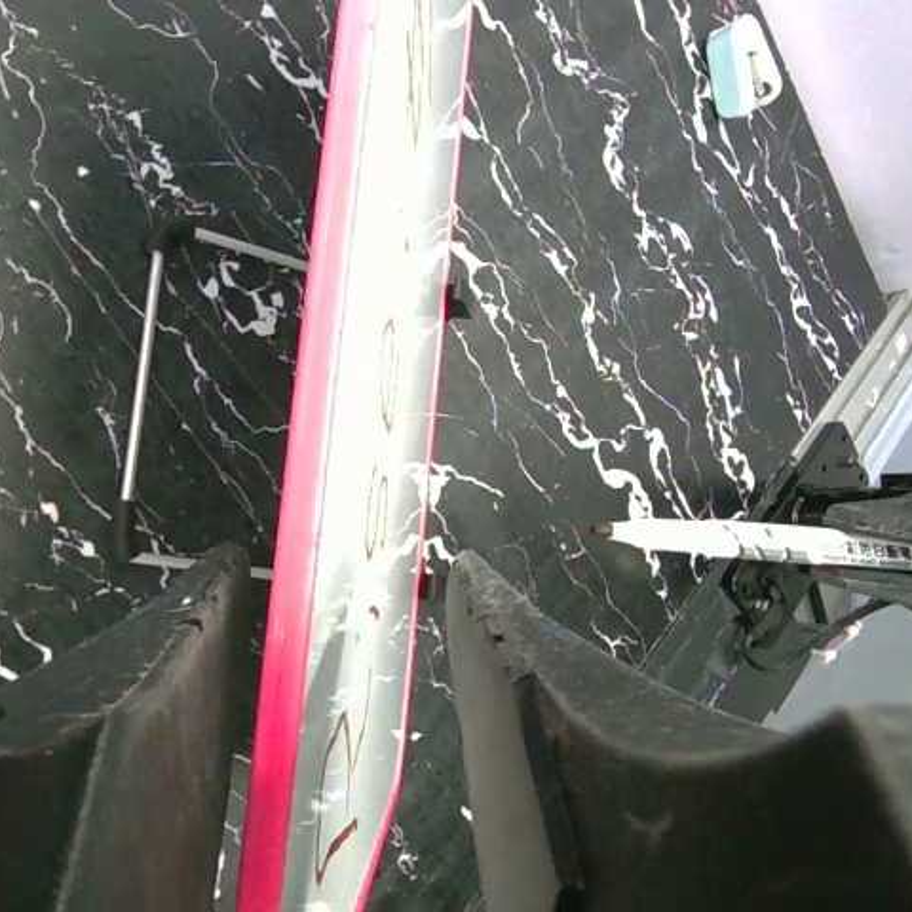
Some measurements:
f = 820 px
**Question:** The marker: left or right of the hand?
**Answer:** Right

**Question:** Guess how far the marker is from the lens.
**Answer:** Approx. 22.1cm

